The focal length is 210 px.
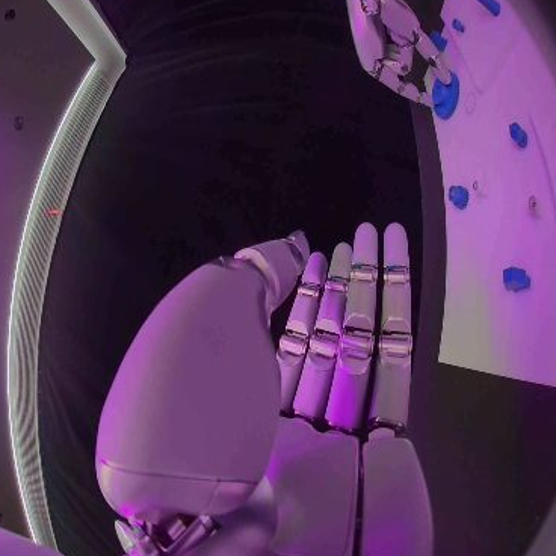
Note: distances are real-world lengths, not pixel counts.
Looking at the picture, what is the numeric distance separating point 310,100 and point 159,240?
783 millimetres

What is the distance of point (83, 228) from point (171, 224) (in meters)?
0.631

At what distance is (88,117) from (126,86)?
314 mm

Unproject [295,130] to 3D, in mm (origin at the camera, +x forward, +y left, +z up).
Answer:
(745, -78, 464)

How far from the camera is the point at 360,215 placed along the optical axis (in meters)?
0.665

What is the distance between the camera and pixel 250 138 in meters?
0.754

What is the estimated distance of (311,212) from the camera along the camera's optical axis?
0.680m

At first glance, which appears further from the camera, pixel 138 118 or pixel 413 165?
pixel 138 118

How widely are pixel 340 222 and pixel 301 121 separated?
0.381 meters

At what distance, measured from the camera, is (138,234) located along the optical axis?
732 mm

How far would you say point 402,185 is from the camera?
67.7 centimetres

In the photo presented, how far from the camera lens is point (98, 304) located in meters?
0.704

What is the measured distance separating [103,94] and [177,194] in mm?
1167

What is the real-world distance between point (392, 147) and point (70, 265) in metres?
1.626

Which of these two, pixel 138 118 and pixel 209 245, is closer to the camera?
pixel 209 245

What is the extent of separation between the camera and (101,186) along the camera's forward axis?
2.669 ft

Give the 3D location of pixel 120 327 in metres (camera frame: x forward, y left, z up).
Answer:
(0.676, 0.643, -0.155)

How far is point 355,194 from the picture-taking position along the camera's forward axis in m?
0.681

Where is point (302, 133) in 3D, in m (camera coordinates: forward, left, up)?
(0.740, -0.107, 0.449)

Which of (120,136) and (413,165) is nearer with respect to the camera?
(413,165)

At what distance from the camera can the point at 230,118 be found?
0.783 metres
